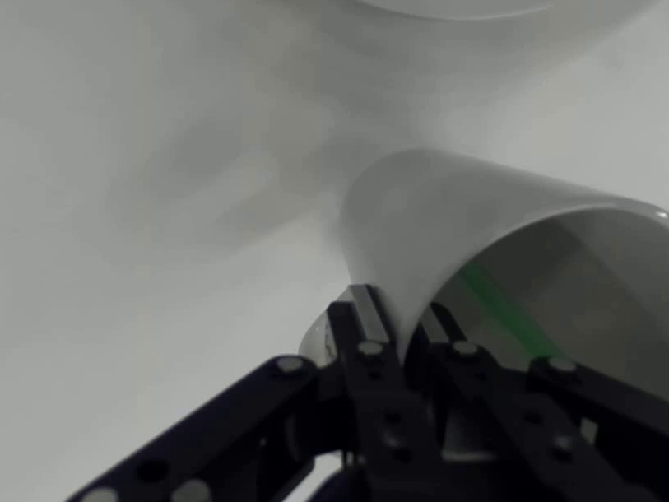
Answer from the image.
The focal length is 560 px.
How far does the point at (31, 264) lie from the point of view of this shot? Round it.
Approx. 0.23 m

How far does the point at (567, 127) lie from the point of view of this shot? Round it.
Approx. 0.26 m

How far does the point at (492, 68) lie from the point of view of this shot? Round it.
Approx. 0.25 m

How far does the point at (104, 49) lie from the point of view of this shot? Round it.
Approx. 0.21 m

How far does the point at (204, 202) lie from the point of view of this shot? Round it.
Approx. 0.24 m

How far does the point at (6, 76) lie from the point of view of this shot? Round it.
Approx. 0.21 m

